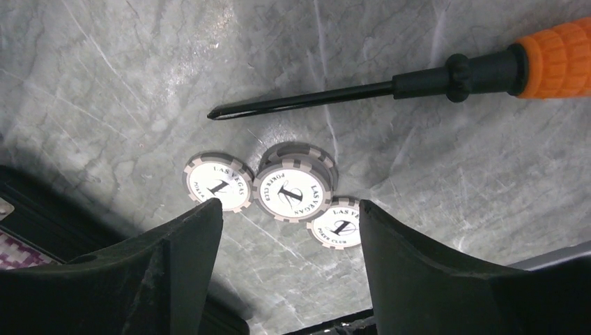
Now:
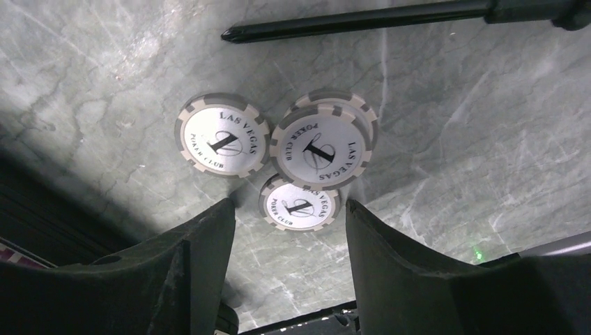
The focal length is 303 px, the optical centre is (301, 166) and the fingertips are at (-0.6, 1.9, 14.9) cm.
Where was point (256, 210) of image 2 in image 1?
[252, 237]
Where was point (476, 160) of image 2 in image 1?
[426, 193]
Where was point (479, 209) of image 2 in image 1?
[442, 233]
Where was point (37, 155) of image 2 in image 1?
[89, 199]
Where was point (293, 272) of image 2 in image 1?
[291, 288]
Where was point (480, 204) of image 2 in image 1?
[441, 229]
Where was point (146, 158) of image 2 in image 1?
[164, 200]
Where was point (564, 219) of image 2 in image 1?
[525, 241]
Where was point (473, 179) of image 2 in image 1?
[428, 209]
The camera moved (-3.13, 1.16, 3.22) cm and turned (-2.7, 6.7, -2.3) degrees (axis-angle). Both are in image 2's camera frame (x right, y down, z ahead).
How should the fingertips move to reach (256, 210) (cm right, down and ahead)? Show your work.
In image 1: (252, 237)
Lens distortion: small
Without the rotation = (252, 237) rotated by (2.7, -6.7, 2.3) degrees = (213, 221)
Disparity in x = 213 − 256 = -43 px
Pixels from centre = 213 − 301 = -88 px
Depth = (focal length × move right − pixels from centre × move ahead) / disparity = (303 × (-3.13) − (-88) × 3.22) / (-43) = (-948.39 − (-283.36)) / (-43) = -665.03 / (-43) = 15.5 cm
Right of the camera = (x − centre x) × depth / focal length = (256 − 301) × 15.5 / 303 = -2.3 cm
Down from the camera = (y − centre y) × depth / focal length = (210 − 166) × 15.5 / 303 = 2.3 cm
Offset = (right, down, depth) − fingertips = (-2.3, 2.3, 15.5) − (-0.6, 1.9, 14.9) = (-1.7, 0.4, 0.6) cm
Between the fingers? yes
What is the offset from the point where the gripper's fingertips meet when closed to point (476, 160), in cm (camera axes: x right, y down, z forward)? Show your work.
In image 1: (426, 193)
Lens distortion: small
Without the rotation = (426, 193) rotated by (2.7, -6.7, 2.3) degrees = (385, 182)
Disparity in x = 385 − 476 = -91 px
Pixels from centre = 385 − 301 = 84 px
Depth = (focal length × move right − pixels from centre × move ahead) / disparity = (303 × (-3.13) − 84 × 3.22) / (-91) = (-948.39 − 270.48) / (-91) = -1218.87 / (-91) = 13.4 cm
Right of the camera = (x − centre x) × depth / focal length = (476 − 301) × 13.4 / 303 = 7.7 cm
Down from the camera = (y − centre y) × depth / focal length = (160 − 166) × 13.4 / 303 = -0.3 cm
Offset = (right, down, depth) − fingertips = (7.7, -0.3, 13.4) − (-0.6, 1.9, 14.9) = (8.3, -2.2, -1.5) cm
Between the fingers? no
